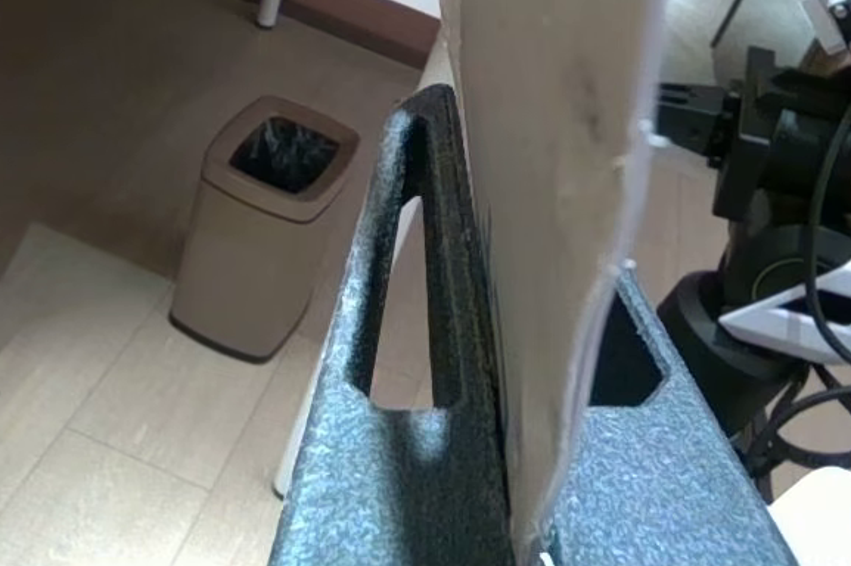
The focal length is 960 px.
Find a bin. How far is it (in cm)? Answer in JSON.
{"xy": [258, 224], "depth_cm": 117.7}
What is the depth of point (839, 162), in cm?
43.3
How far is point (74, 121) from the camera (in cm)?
159.7
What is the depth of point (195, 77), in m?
1.802
